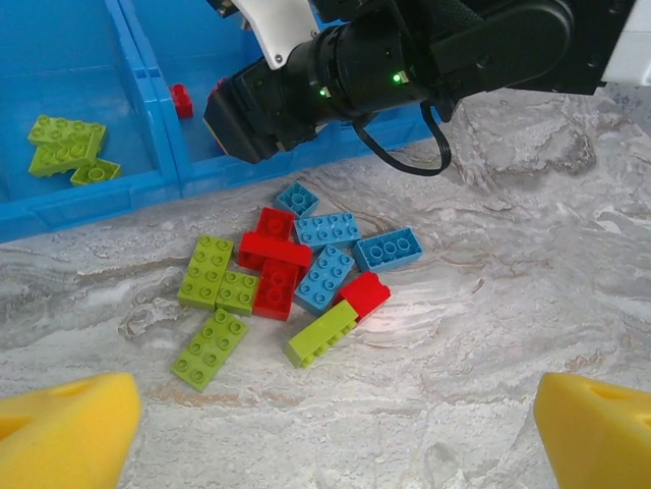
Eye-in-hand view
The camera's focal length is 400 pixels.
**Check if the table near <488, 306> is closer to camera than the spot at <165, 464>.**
No.

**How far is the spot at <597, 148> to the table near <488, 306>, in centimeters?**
Approximately 37.0 cm.

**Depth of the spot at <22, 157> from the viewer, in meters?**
Approximately 0.383 m.

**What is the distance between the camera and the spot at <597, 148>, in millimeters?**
Approximately 603 mm.

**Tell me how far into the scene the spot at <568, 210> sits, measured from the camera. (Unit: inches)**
Approximately 20.4 in.

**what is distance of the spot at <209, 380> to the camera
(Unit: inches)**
Approximately 12.4 in.

